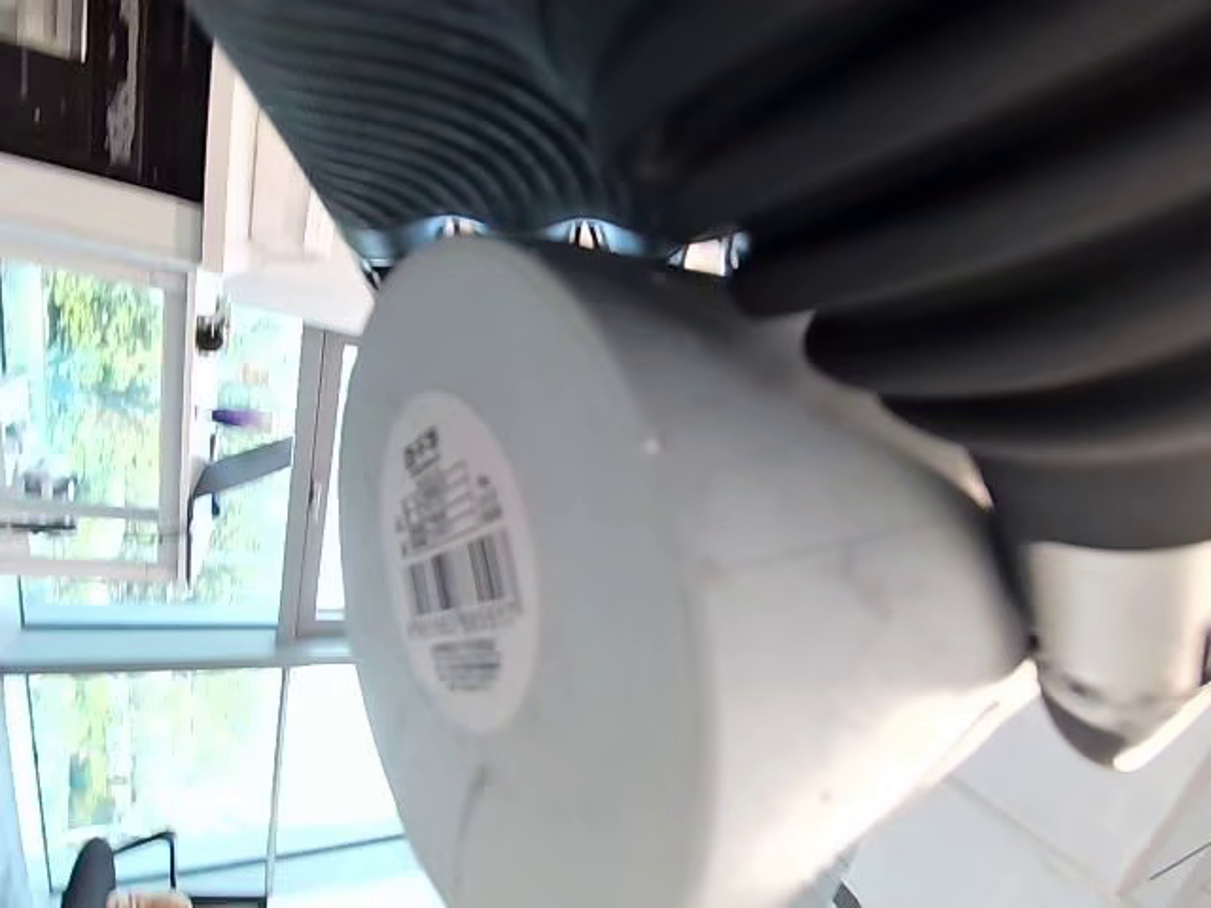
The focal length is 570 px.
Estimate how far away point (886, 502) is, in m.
0.064
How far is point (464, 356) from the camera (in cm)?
6.9
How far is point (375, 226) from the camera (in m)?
0.087
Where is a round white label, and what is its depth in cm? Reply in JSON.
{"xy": [456, 530], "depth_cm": 7.4}
